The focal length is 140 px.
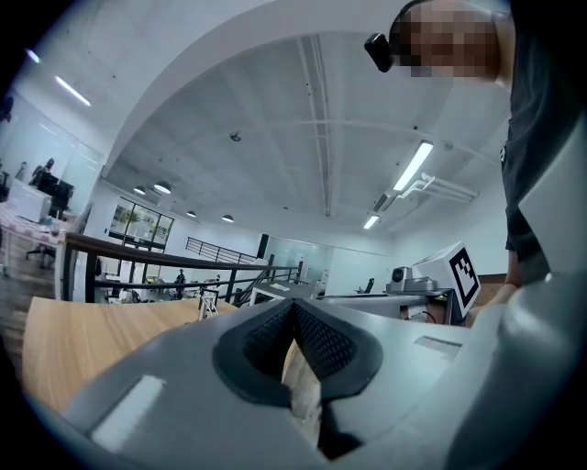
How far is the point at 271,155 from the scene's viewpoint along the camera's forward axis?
3.175 meters

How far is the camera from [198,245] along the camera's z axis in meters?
6.319

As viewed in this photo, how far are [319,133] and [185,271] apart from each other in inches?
381.39

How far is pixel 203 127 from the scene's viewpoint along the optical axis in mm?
2449

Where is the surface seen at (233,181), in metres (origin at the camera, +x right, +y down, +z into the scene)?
(-2.231, -1.863, 4.828)

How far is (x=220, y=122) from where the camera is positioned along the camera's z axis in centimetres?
233.2

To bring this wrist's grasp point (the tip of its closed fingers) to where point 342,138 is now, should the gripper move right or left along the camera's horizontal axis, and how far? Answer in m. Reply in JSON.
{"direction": "right", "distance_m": 0.873}

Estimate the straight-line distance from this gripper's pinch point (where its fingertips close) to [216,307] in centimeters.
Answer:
107.6

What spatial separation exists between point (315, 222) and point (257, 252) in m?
2.989

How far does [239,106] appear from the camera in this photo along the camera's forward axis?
195.7 cm

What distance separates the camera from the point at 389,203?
261.0 centimetres

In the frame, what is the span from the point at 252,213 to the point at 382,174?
5514 millimetres

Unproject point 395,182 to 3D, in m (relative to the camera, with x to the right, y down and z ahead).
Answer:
(1.832, -0.860, 2.048)

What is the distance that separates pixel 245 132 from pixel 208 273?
7.373m

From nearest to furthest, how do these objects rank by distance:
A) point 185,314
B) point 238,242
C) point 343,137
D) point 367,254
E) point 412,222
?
point 185,314, point 343,137, point 412,222, point 367,254, point 238,242

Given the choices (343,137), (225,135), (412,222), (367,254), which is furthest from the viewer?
(367,254)

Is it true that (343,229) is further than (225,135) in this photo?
Yes

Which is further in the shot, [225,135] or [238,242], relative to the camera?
[238,242]

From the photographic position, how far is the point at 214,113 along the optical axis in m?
2.091

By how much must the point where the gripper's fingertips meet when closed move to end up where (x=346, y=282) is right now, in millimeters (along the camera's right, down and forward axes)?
(2137, 2017, 5017)

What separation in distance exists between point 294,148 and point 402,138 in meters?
2.133

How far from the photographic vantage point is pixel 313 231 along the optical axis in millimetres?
5824

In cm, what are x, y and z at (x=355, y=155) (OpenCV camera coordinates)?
(127.4, -152.2, 246.1)

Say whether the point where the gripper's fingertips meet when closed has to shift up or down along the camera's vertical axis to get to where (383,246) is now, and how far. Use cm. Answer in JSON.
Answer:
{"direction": "down", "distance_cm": 59.0}

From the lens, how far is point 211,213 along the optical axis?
686.2 centimetres

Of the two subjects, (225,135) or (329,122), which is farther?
(225,135)

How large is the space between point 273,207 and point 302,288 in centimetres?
460.3
